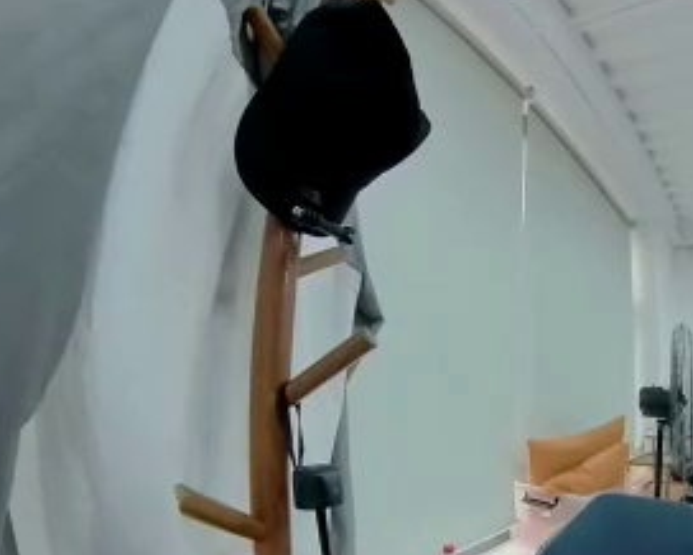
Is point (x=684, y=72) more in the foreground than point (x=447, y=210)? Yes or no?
No.
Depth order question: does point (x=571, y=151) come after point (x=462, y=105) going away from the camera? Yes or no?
Yes.
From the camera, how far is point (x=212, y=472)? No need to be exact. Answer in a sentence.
The z-distance from the camera to point (x=212, y=472) is 1 foot.
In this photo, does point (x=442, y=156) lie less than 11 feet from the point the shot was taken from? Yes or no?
Yes.
